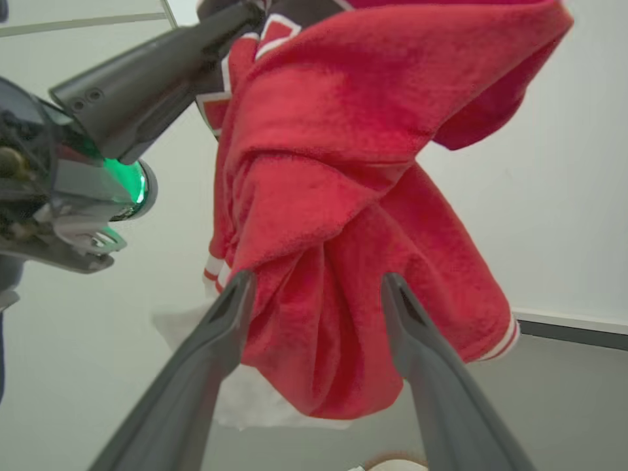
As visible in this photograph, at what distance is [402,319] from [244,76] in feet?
0.325

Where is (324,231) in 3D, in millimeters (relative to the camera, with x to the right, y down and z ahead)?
(3, -1, 98)

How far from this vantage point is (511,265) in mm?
651

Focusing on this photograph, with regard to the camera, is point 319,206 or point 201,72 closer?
point 319,206

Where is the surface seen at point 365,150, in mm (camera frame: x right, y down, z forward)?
(16, -26, 100)

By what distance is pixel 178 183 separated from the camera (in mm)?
739

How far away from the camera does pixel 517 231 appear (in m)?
0.609

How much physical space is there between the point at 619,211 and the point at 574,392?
321mm

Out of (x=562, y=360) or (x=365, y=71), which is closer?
(x=365, y=71)

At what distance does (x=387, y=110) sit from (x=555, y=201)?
590mm

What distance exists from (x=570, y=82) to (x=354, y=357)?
0.556 metres

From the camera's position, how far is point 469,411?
0.194 ft

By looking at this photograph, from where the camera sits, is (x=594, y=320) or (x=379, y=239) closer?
(x=379, y=239)

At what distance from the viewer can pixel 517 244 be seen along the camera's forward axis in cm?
62.4

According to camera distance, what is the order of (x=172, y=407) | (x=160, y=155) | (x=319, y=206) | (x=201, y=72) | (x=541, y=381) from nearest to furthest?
(x=172, y=407) → (x=319, y=206) → (x=201, y=72) → (x=541, y=381) → (x=160, y=155)

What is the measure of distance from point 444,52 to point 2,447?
95.5cm

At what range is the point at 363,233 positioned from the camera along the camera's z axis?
123 millimetres

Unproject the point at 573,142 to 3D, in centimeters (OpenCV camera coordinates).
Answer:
(40.4, -14.5, 48.8)

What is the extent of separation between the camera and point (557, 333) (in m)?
0.640

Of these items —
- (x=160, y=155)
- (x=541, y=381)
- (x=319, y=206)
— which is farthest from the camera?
(x=160, y=155)

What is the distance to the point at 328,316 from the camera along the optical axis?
0.123 metres

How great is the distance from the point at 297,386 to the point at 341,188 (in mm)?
74

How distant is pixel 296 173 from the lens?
0.101m
